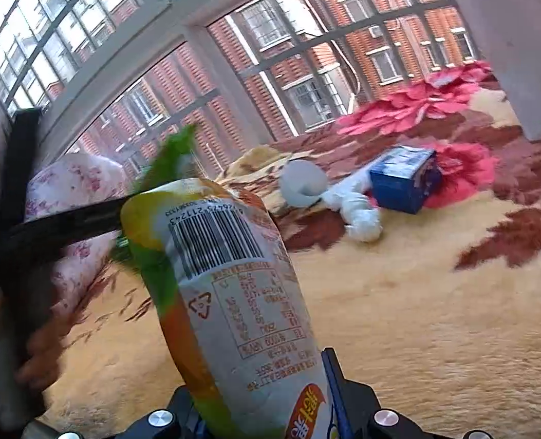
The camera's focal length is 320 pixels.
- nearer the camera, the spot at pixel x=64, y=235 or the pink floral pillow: the spot at pixel x=64, y=235
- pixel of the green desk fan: not visible
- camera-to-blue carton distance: 0.292 metres
